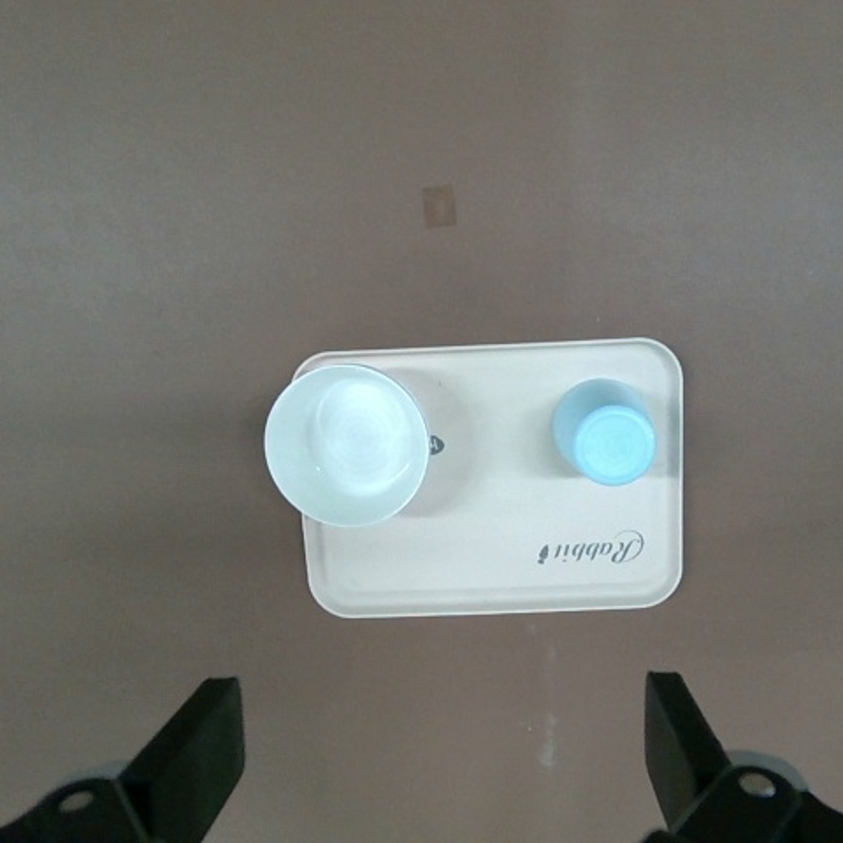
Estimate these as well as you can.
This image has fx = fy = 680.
You point straight at the blue cup at (603, 431) after moving 8.5 centimetres to the right and 3.5 centimetres up.
The fingertips would draw even with the blue cup at (603, 431) after a forward move of 29.4 centimetres.
